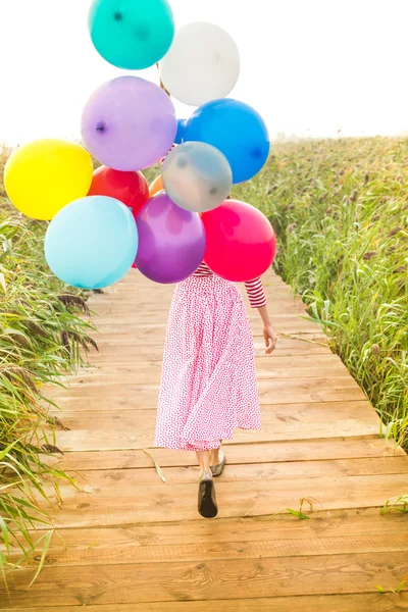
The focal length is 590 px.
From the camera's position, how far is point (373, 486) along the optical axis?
2324mm

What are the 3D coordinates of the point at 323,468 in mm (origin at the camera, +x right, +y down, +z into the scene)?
(503, 682, 2469)

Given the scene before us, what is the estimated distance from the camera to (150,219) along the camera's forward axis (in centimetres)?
163

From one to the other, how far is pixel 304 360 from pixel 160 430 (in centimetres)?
172

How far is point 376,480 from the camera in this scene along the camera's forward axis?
2359 mm

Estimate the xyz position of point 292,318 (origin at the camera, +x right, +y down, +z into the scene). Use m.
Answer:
(0.69, 0.10, 4.59)

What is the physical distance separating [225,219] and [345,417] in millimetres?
1557

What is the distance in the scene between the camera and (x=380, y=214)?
4.20 meters

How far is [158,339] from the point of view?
424 centimetres

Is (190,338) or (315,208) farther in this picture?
(315,208)

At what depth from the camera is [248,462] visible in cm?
254

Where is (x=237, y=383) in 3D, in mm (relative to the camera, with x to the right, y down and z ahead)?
(127, 294, 2248)

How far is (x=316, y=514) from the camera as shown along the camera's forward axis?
2.16m

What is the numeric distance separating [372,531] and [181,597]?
0.72 metres

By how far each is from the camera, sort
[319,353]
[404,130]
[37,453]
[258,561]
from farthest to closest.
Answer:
1. [404,130]
2. [319,353]
3. [37,453]
4. [258,561]

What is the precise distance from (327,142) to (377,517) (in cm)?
771

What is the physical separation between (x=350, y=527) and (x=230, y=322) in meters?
0.84

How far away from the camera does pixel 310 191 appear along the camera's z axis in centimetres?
591

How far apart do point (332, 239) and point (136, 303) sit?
1789 mm

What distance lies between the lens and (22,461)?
7.75ft

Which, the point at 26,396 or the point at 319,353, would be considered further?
the point at 319,353

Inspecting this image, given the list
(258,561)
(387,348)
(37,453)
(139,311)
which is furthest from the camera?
(139,311)
